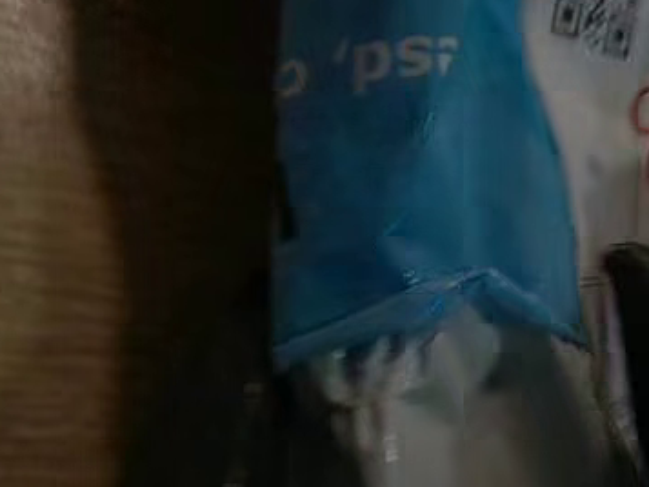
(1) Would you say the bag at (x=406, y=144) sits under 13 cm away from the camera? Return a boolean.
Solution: true
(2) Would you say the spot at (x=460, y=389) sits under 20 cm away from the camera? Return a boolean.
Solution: true
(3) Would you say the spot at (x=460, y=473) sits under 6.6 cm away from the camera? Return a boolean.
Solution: false
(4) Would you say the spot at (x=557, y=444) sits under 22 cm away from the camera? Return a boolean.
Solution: true
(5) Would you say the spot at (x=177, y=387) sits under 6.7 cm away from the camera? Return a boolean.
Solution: false
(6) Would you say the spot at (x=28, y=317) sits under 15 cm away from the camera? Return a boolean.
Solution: true
